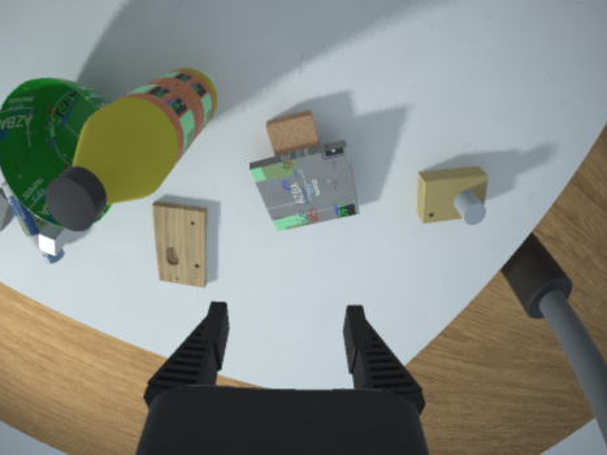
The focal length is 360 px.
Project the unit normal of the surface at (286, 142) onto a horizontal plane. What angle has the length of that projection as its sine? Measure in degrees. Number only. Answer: 0
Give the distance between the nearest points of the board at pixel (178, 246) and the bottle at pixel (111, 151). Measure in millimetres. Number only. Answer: 87
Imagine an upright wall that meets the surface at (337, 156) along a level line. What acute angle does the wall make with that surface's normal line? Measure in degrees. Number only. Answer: 13
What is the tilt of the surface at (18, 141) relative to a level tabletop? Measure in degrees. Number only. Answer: 69
